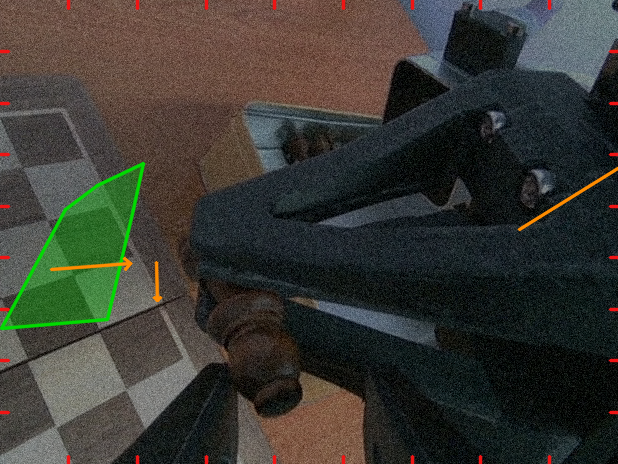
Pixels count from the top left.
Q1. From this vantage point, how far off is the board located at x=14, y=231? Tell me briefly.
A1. Estimated at 0.211 m.

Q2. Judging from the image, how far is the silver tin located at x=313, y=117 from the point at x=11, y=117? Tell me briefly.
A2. Roughly 0.195 m in a straight line.

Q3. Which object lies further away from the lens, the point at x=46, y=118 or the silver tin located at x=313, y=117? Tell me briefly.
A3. The silver tin located at x=313, y=117.

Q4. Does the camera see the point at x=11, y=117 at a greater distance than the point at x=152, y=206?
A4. No.

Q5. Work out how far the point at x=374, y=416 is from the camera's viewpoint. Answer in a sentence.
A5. That's 0.085 m.

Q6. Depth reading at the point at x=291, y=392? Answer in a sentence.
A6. The camera is 0.083 m from the point at x=291, y=392.

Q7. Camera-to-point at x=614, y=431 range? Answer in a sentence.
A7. The depth is 0.093 m.

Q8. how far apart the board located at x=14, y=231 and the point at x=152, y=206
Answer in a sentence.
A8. My estimate is 0.089 m.

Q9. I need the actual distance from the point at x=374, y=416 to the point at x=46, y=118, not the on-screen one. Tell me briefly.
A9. roughly 0.238 m

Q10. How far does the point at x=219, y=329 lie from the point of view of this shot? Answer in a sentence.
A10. I'd estimate 0.089 m.

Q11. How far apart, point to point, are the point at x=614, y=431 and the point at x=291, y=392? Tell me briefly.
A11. About 0.062 m.

